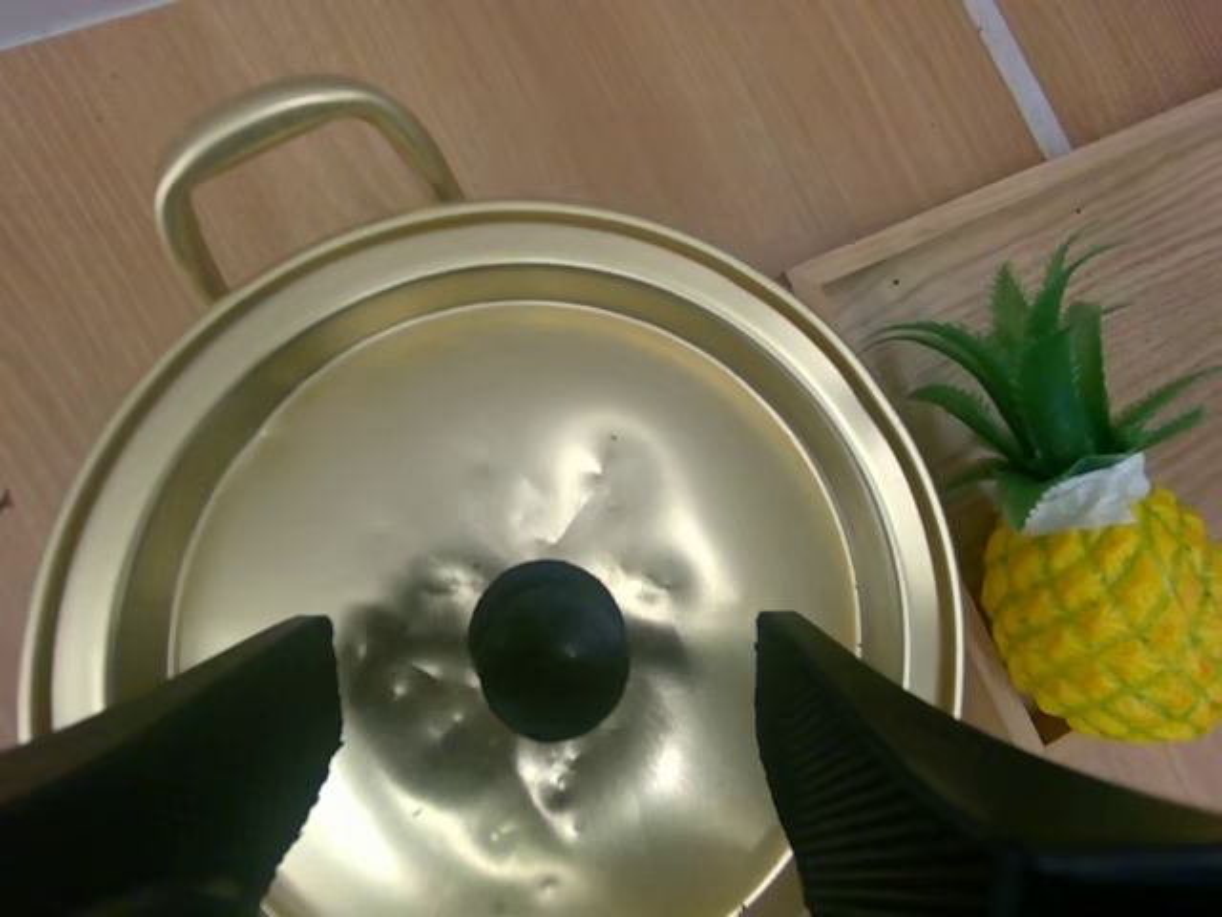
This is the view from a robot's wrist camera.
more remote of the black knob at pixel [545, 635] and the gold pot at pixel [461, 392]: gold pot
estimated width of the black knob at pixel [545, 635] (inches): 1
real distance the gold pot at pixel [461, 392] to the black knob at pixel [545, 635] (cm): 5
